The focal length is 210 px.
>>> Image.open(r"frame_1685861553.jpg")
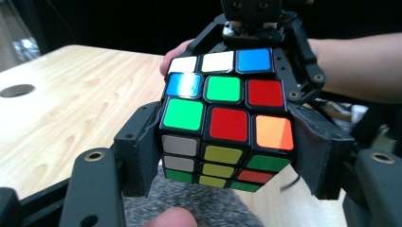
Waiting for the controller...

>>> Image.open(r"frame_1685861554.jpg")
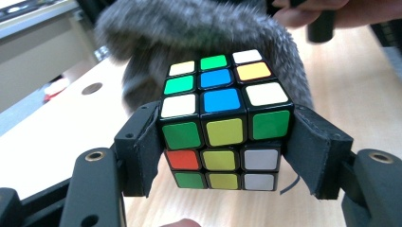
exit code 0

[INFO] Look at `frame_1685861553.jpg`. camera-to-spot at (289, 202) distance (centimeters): 21.2
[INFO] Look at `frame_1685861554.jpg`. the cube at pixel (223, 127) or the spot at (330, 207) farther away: spot at (330, 207)
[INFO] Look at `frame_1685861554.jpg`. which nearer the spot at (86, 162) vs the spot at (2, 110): spot at (86, 162)
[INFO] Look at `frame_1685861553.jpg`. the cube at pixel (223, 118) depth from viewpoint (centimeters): 8.8
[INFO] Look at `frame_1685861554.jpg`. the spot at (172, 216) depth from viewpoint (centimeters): 18.8
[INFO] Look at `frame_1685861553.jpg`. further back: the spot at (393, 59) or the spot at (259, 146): spot at (393, 59)
